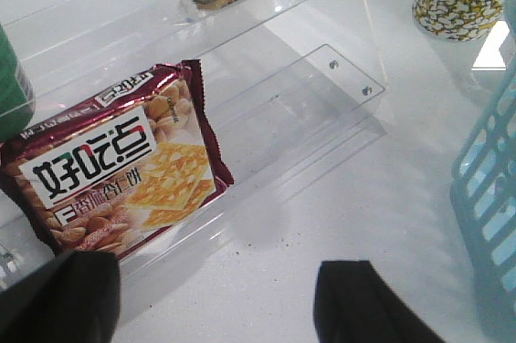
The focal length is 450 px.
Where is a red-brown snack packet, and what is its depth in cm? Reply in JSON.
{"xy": [109, 171], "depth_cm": 28.6}
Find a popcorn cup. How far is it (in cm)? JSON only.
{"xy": [454, 12], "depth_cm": 46.6}
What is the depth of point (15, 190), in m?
0.262
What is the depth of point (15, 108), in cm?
27.6
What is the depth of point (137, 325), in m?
0.329
